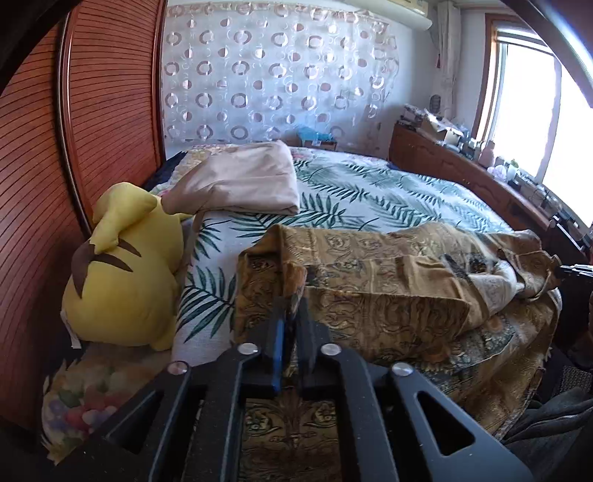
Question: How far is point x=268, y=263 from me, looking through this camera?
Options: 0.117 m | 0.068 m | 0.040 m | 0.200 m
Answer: 0.200 m

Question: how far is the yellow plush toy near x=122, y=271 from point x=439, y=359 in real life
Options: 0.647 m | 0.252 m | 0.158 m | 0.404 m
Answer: 0.404 m

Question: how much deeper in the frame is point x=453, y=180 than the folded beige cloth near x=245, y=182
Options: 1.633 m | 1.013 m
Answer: 1.013 m

